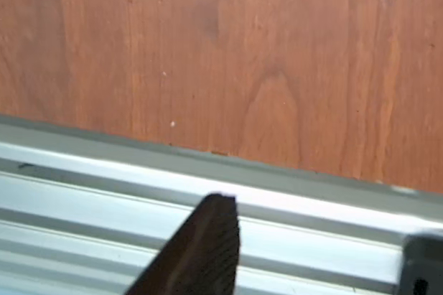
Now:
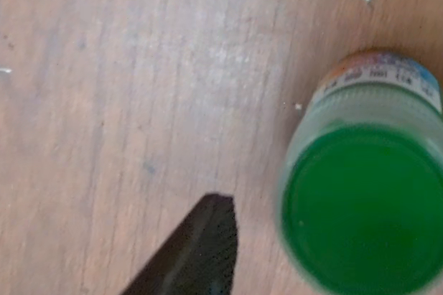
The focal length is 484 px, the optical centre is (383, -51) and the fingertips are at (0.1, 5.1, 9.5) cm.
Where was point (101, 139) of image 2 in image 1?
out of view
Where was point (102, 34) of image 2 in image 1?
out of view
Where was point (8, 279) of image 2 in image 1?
[81, 0]
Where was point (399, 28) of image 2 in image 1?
out of view
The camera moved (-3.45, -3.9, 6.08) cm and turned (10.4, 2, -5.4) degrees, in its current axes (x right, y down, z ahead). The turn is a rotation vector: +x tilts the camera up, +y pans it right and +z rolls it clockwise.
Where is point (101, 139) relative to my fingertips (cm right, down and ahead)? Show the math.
Same point in image 1: out of view, so can't triangulate
Estimated depth ~ 12.1 cm
Right of the camera ~ -7.1 cm
Down from the camera ~ 4.4 cm
Offset = (right, down, depth) - fingertips = (-7.1, 4.4, 12.1) - (0.1, 5.1, 9.5) = (-7.2, -0.7, 2.6) cm
If I closed now, would that point be between the fingertips? no
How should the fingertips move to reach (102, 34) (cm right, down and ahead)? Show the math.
Same point in image 1: out of view, so can't triangulate
Estimated depth ~ 11.7 cm
Right of the camera ~ -6.8 cm
Down from the camera ~ 1.9 cm
Offset = (right, down, depth) - fingertips = (-6.8, 1.9, 11.7) - (0.1, 5.1, 9.5) = (-6.9, -3.2, 2.2) cm
If I closed now, would that point be between the fingertips? no
